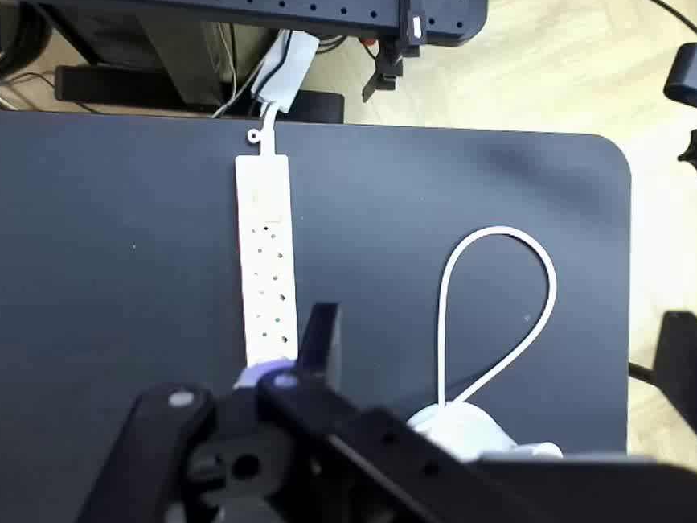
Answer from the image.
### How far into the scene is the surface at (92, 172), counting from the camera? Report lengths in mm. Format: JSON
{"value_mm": 589}

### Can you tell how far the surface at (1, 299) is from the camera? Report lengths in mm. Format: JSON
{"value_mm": 582}

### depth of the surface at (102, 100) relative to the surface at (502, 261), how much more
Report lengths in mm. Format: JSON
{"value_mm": 624}

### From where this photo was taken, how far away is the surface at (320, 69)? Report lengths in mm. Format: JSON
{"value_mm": 1389}

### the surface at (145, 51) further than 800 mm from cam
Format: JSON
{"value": true}

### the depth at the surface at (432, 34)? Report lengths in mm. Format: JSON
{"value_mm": 600}

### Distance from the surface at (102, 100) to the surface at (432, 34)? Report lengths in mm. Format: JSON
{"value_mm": 914}

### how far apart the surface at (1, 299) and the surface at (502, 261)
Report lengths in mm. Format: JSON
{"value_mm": 508}

